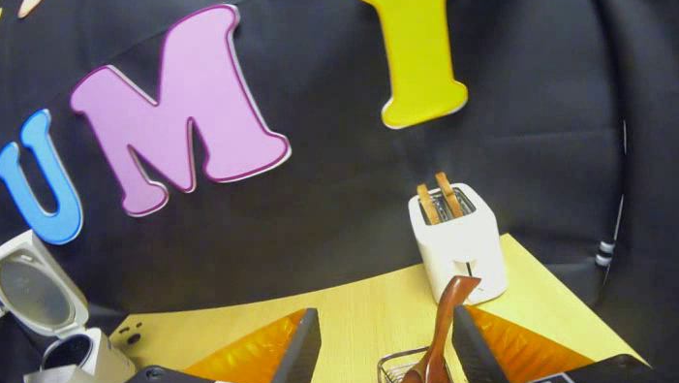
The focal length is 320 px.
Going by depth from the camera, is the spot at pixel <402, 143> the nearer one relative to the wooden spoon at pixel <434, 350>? No.
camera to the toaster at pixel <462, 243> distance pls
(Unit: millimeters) 403 millimeters.
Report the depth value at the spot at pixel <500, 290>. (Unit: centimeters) 42.3 centimeters.
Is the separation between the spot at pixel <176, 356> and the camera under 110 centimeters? Yes.
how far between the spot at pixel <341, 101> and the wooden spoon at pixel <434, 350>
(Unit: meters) 0.404 meters.
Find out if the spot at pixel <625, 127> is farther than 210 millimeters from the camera Yes.
